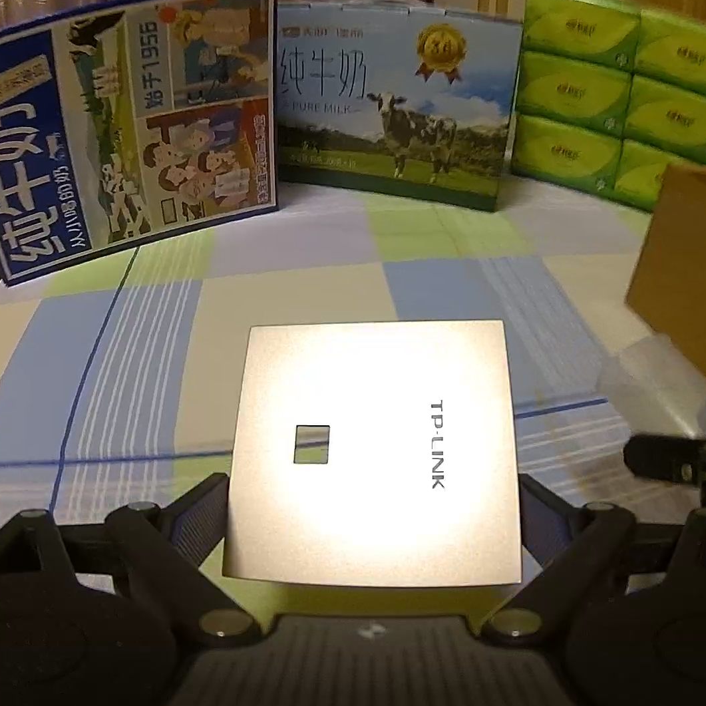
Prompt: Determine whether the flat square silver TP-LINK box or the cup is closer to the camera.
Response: The flat square silver TP-LINK box

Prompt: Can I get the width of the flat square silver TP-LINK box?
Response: Roughly 8.3 cm

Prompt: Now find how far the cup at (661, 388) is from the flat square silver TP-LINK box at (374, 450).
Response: Roughly 12.7 cm

